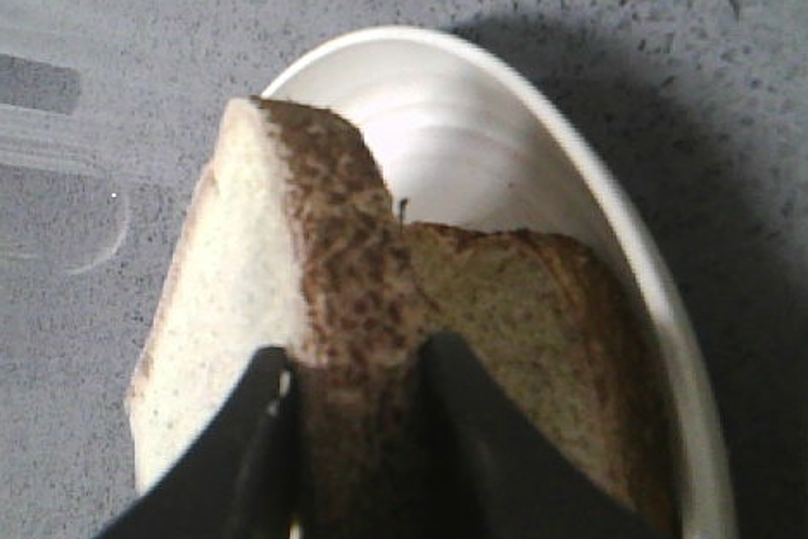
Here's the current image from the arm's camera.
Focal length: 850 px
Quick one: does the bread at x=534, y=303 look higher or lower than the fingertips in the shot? The bread at x=534, y=303 is higher in the shot.
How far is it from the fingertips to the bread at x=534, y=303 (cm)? Around 4.4 centimeters to the bread at x=534, y=303.
